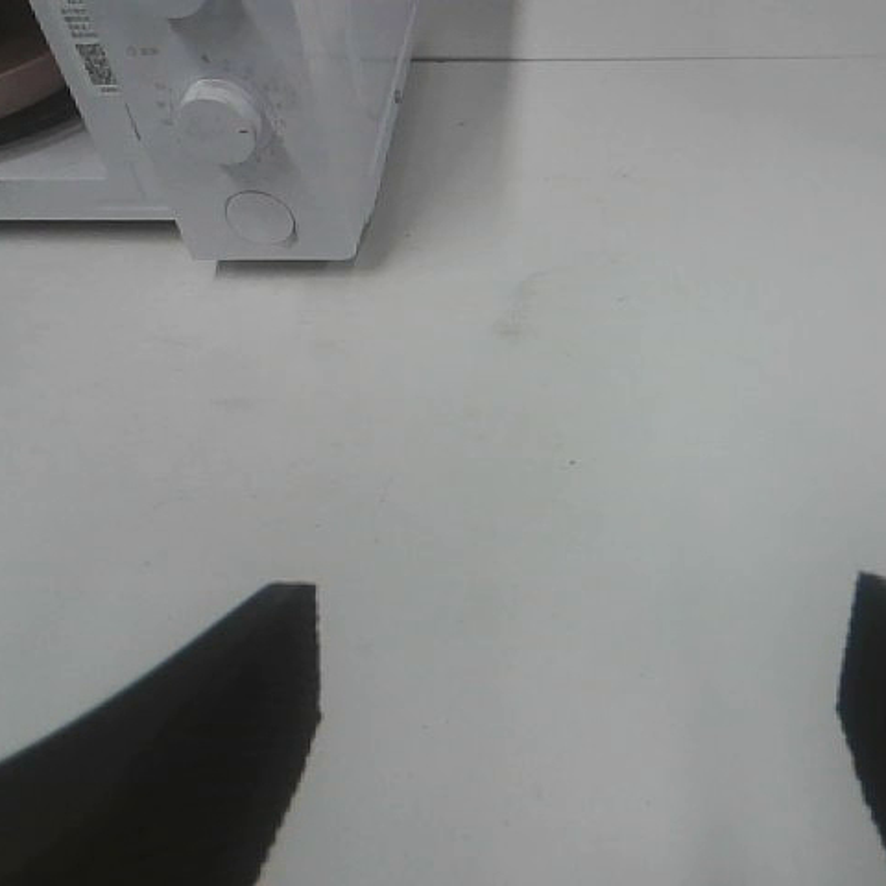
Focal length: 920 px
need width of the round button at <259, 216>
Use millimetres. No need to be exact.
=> 35mm.
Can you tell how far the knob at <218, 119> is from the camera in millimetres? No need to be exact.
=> 431mm.
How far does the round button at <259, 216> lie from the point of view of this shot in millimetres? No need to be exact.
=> 492mm.
